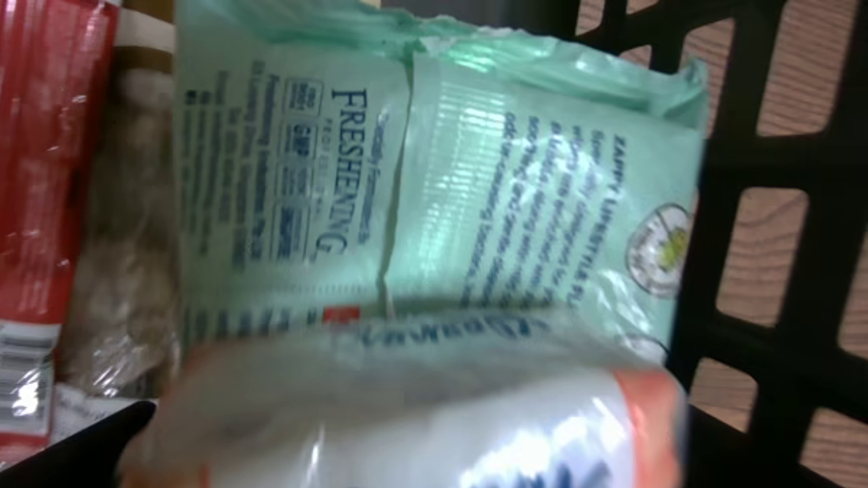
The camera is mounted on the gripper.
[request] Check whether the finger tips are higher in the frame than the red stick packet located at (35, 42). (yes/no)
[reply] No.
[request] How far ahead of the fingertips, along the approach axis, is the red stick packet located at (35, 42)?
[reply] 5.1 centimeters more.
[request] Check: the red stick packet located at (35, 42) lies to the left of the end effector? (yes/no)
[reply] yes
